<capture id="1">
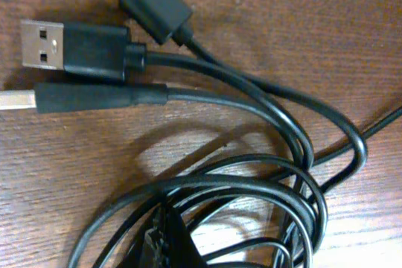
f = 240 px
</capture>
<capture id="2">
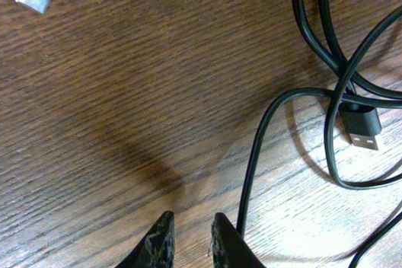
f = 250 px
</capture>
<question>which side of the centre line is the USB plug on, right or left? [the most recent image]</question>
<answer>right</answer>
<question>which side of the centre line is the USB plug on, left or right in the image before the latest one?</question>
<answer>left</answer>
